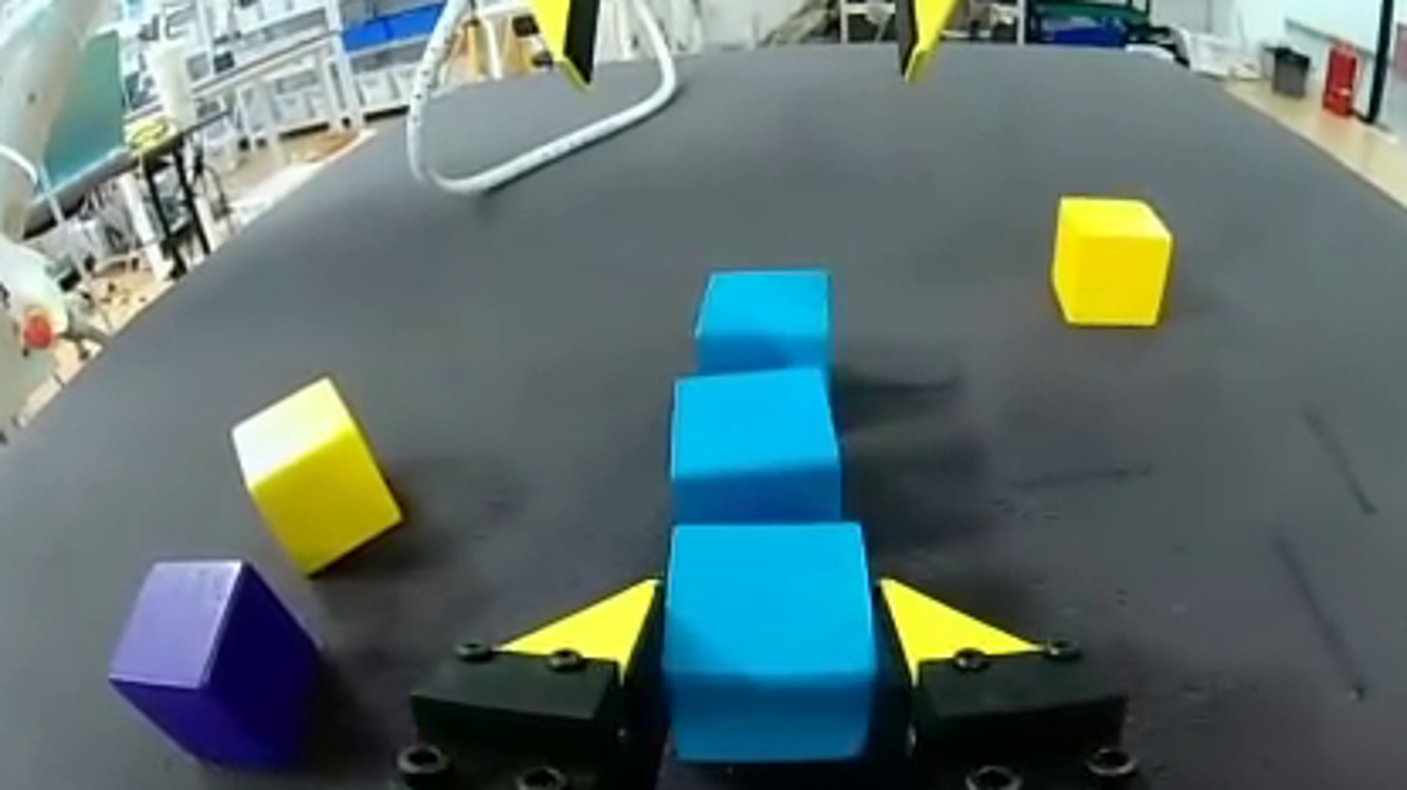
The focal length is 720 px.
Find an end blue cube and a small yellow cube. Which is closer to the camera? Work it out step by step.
End blue cube: pixel (761, 320), depth ≈ 16.4 cm
Small yellow cube: pixel (310, 472), depth ≈ 12.9 cm
Compare the depths: 12.9 < 16.4
Answer: small yellow cube
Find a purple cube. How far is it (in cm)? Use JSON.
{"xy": [218, 662], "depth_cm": 8.2}
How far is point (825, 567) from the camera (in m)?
0.099
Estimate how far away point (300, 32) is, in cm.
376.7
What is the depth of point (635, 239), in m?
0.274
